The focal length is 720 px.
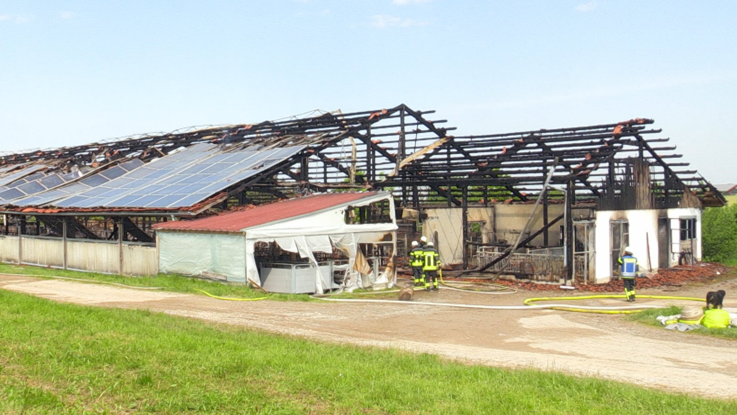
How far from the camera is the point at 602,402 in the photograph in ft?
29.2

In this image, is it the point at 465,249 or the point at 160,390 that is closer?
the point at 160,390

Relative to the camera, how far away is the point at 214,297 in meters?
20.6

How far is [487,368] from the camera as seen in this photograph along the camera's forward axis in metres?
11.0

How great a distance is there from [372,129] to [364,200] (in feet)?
26.5

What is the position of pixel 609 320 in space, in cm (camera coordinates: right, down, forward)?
(589, 275, 1767)

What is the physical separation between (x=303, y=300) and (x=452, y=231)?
13202mm

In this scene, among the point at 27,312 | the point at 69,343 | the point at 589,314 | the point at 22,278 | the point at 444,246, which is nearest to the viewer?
the point at 69,343

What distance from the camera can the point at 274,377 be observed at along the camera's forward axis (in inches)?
367

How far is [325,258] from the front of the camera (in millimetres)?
27672

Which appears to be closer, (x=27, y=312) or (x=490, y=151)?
(x=27, y=312)

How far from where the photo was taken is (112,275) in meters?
26.6

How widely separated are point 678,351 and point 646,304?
6933 mm

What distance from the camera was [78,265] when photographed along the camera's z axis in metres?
29.8

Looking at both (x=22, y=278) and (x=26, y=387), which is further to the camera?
(x=22, y=278)

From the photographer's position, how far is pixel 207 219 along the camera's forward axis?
25172mm

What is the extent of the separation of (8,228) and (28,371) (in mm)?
35311

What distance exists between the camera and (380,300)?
21.4 meters

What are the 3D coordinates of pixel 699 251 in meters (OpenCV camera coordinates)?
(16.09, 2.14, 35.22)

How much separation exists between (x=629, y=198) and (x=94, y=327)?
70.5ft

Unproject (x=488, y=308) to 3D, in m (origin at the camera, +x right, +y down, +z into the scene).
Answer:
(3.20, 2.69, 19.27)

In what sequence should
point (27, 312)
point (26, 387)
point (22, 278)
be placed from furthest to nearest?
point (22, 278) → point (27, 312) → point (26, 387)

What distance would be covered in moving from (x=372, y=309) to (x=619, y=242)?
41.1ft
